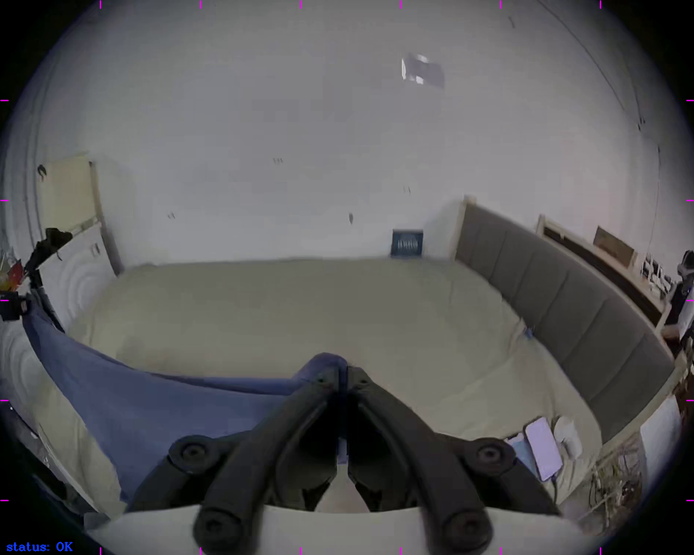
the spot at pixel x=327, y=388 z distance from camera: 8.4 cm.
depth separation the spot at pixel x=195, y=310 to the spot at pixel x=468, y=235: 30.0 cm.
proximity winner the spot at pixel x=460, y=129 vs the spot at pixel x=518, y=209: The spot at pixel x=460, y=129.
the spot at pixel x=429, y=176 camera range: 92.5 cm.
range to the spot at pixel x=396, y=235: 106.0 cm.
